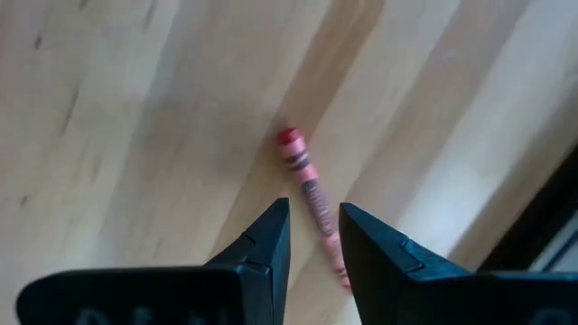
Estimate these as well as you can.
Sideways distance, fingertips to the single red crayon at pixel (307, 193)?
left by 0.5 cm

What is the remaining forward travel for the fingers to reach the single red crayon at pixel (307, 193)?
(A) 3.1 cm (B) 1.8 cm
B

